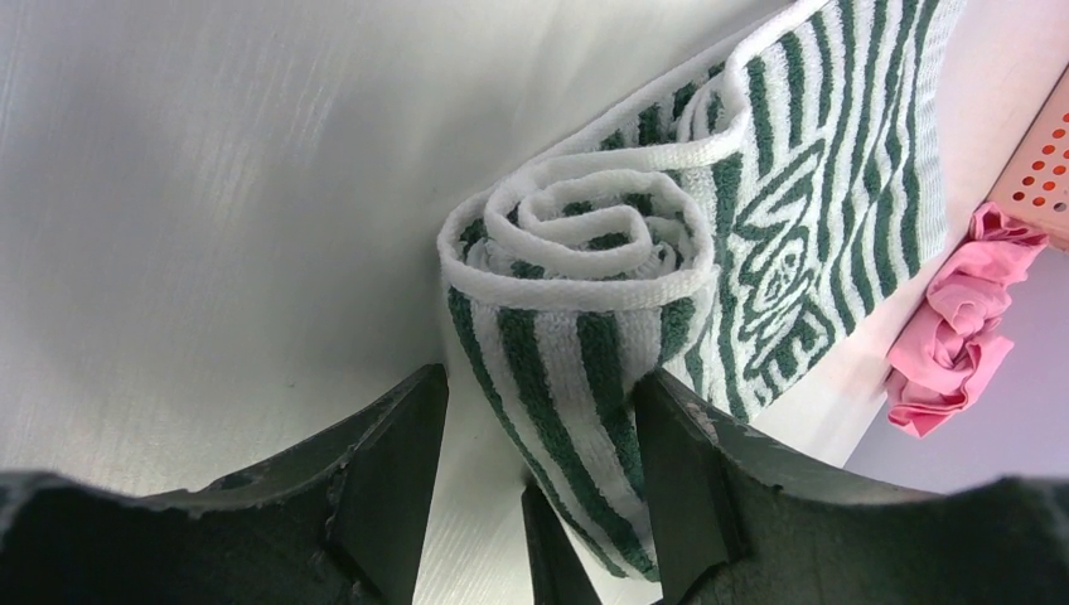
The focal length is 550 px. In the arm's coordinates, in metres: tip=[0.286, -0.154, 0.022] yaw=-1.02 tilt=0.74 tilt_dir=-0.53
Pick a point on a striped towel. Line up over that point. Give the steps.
Striped towel: at (696, 242)
Spot straight below the gripper: (536, 372)
Gap right in the image ≈ 0.026 m
Gap up in the image ≈ 0.041 m
Image right, in the arm's axes = (cos(yaw), sin(yaw)) = (cos(-1.02), sin(-1.02)) = (0.523, -0.852)
Image up, in the arm's axes = (-sin(yaw), cos(yaw)) = (0.852, 0.523)
Move = gap right × image right + gap up × image up = 0.026 × (0.523, -0.852) + 0.041 × (0.852, 0.523) = (0.049, -0.001) m
Goal = tip + move = (0.286, -0.154) + (0.049, -0.001) = (0.335, -0.155) m
Length of the move = √(0.049² + (-0.001)²) = 0.049 m
Already lined up (within 0.02 m)? 0.049 ≥ 0.02, so no
